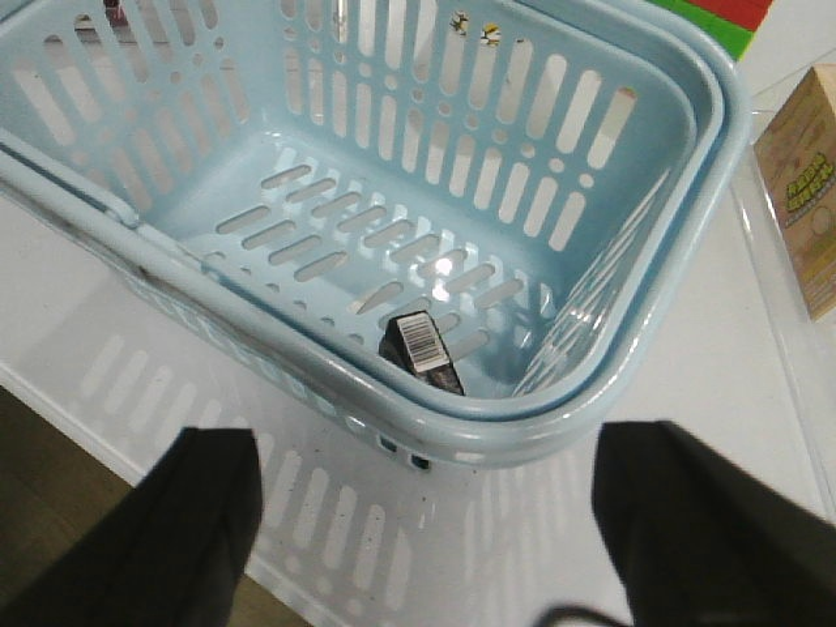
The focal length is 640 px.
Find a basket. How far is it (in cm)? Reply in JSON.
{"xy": [301, 173], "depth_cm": 47.0}
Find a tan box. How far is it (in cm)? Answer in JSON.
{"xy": [797, 149], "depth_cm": 45.5}
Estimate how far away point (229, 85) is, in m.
0.427
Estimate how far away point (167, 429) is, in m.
0.378
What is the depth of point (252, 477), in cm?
10.6
